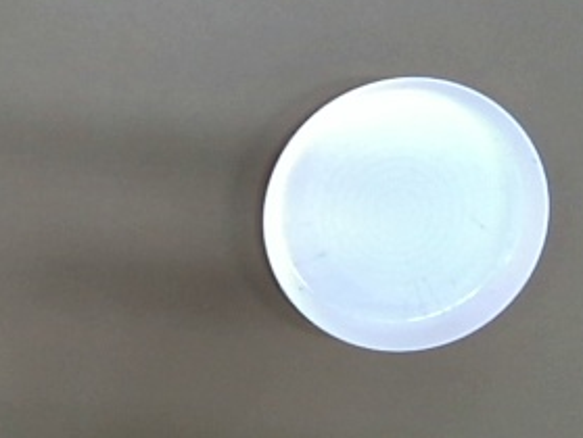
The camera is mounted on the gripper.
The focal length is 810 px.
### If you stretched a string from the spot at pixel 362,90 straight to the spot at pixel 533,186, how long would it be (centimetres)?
13.0 cm or so.

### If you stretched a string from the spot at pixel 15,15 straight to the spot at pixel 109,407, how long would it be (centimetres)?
28.4 cm or so.

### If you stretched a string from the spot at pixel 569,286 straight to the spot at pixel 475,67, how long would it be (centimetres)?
16.8 cm or so.

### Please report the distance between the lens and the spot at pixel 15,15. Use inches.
Looks like 19.6 in.

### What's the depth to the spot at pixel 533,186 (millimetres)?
Maybe 558 mm.

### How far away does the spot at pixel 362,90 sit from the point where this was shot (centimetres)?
It's roughly 52.6 cm from the lens.

